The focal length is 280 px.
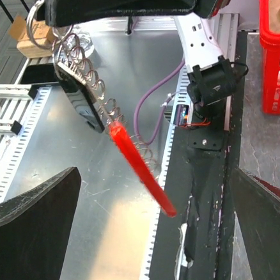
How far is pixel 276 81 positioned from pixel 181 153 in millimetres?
227

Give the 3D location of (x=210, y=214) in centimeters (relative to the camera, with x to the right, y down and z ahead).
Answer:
(13.2, 13.9, 50.3)

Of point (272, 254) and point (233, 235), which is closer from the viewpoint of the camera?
point (272, 254)

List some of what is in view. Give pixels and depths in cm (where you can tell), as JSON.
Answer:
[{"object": "keyring", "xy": [92, 82]}, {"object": "small matte black oblong fob", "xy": [81, 104], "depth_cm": 13.6}, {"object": "glossy red strip", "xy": [142, 170]}]

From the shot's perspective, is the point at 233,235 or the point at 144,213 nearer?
the point at 233,235

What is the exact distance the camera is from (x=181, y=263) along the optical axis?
47.4cm

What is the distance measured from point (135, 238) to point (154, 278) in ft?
0.26

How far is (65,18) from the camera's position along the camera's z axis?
0.360 feet

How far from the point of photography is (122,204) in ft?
1.81

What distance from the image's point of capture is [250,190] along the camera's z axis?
115 millimetres

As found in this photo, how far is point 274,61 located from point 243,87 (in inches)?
8.29

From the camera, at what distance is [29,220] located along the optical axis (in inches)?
3.71

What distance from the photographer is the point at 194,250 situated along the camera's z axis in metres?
0.48

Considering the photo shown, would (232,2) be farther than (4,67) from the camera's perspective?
No

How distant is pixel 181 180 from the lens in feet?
1.78

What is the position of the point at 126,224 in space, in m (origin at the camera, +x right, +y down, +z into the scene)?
(-0.025, 0.163, 0.533)

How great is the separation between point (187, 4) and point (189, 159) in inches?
17.26

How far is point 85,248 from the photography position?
0.53 m
